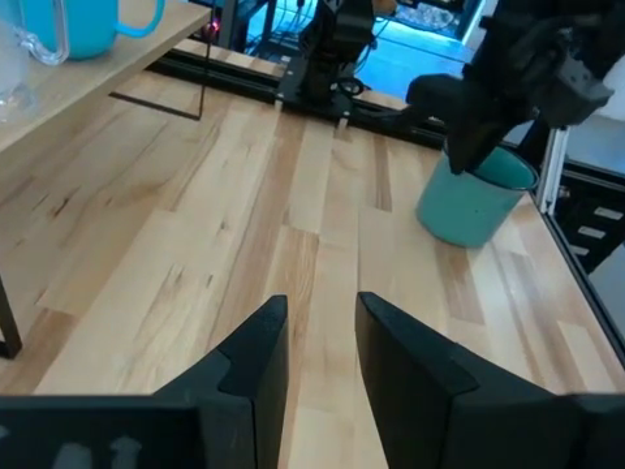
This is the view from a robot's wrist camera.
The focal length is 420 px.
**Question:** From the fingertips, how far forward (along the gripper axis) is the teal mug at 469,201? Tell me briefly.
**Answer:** Around 0.352 metres forward.

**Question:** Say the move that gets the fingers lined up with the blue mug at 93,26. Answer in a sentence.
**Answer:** The move is 0.148 metres to the left and 0.097 metres up.

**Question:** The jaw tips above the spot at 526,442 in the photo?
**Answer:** Yes.

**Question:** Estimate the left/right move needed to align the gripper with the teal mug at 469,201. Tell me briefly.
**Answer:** Looks like 0.194 metres to the right.

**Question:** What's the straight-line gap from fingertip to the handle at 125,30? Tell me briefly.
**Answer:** 0.310 metres away.

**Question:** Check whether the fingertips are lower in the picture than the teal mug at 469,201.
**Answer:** Yes.

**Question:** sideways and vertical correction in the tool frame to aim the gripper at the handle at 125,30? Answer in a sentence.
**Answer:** The sideways and vertical offset from the gripper's axis to the handle at 125,30 is 0.132 metres to the left and 0.096 metres up.

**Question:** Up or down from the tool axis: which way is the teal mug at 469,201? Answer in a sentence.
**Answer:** In the tool frame, the vertical direction toward the teal mug at 469,201 is down.

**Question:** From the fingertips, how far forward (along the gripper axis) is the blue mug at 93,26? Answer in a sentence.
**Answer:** It's 0.241 metres.

